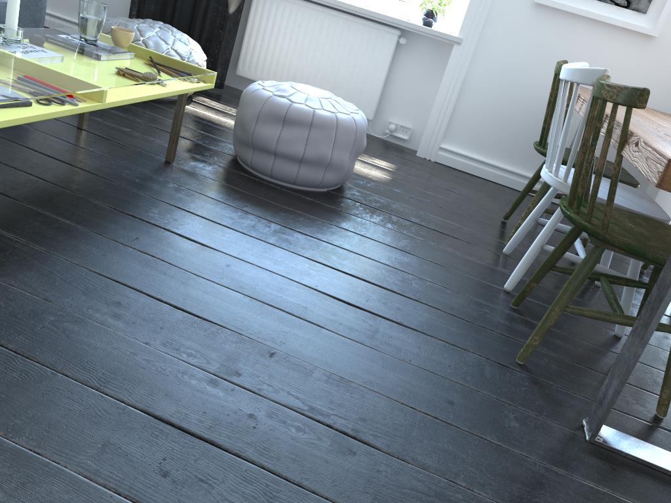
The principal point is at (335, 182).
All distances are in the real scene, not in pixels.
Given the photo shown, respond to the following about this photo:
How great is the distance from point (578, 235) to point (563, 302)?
0.31m

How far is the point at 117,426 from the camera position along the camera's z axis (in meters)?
1.06

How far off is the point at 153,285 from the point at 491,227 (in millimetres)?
1743

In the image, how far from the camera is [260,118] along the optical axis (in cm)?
241

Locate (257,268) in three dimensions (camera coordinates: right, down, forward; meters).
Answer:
(-0.24, 0.26, 1.75)

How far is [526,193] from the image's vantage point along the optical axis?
2.82 m

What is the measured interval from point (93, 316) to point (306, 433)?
1.84 feet

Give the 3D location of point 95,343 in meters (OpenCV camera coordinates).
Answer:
(-0.51, 0.35, 1.24)

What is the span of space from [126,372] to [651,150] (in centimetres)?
120

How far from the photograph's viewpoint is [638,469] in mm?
1363

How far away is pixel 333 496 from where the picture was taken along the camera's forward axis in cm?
105

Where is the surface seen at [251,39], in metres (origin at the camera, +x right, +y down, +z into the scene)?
(-0.56, -0.95, 3.84)

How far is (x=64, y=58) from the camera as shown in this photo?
857cm

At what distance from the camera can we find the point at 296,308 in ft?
5.27

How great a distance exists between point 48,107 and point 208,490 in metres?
1.03

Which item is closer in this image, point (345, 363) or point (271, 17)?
point (345, 363)

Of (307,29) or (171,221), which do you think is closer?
(171,221)

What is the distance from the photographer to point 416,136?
380 centimetres

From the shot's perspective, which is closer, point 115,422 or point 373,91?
point 115,422

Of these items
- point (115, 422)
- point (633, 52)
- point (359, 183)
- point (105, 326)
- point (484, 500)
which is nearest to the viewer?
point (115, 422)

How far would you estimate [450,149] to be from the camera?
362 cm

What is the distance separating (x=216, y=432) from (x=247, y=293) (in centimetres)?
53

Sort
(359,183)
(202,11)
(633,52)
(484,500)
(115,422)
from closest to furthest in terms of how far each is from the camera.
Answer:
(115,422), (484,500), (359,183), (633,52), (202,11)
